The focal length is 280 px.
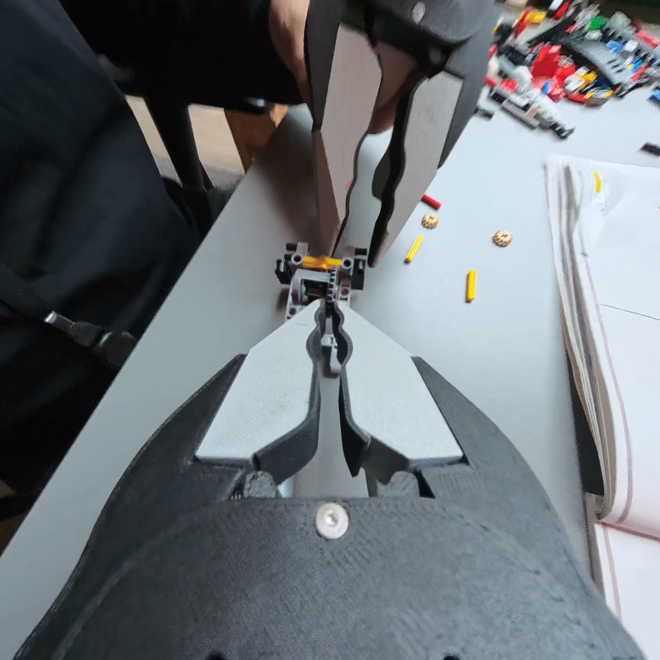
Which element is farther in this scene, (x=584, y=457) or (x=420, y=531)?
(x=584, y=457)

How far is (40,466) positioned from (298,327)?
1.050ft

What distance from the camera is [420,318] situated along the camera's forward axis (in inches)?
7.29

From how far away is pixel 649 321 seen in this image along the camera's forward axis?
0.554ft

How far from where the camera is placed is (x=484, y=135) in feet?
0.819

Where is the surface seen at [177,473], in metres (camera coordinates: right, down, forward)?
(-0.033, 0.032, 0.061)

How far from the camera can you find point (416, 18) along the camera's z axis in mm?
127

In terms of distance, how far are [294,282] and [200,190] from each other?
0.313 meters

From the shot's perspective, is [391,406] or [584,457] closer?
[391,406]

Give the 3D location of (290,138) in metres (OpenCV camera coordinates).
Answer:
(-0.037, -0.178, 0.257)

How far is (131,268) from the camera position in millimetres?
235

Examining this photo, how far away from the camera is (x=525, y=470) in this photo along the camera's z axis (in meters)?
0.062

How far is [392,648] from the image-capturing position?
3.7 centimetres

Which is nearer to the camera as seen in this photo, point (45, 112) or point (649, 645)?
point (649, 645)

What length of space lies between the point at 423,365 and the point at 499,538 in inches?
2.00

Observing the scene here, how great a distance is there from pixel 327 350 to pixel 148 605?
0.142m

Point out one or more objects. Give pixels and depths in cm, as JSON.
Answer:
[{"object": "table", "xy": [446, 339], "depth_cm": 17.8}, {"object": "lego assembly", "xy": [319, 276], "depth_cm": 16.5}]

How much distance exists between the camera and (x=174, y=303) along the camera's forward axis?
0.196 m
